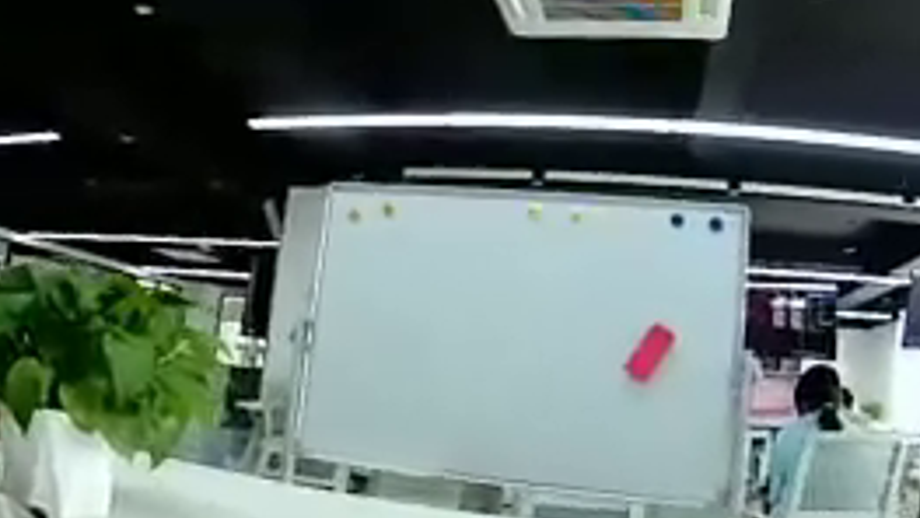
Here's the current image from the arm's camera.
The distance from the camera to the whiteboard is 1.5m.
The longest measurement of the whiteboard is around 0.9m.
